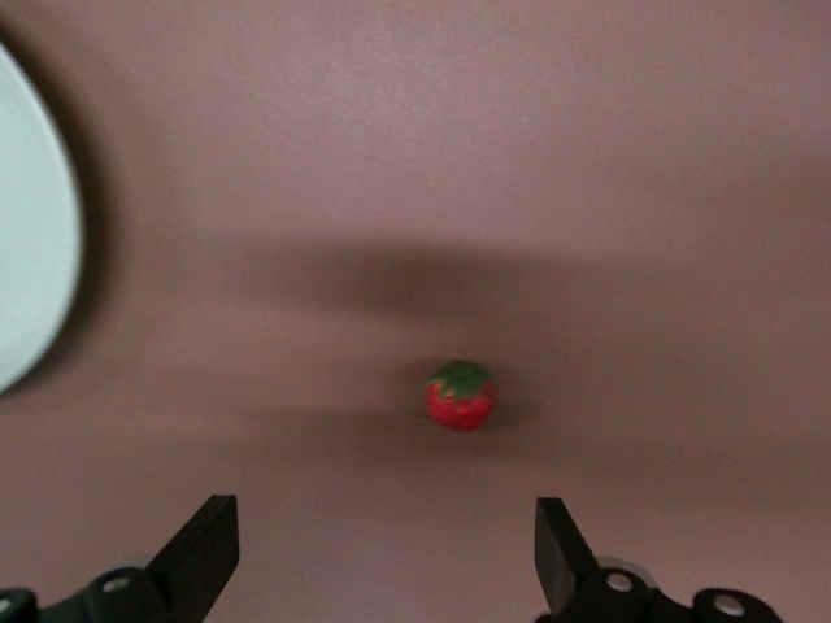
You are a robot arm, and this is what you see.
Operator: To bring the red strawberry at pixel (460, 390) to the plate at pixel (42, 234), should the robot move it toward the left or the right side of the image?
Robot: Left
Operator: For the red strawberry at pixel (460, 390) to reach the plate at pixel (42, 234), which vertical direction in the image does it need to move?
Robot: Up
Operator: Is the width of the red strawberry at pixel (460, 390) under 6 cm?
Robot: Yes
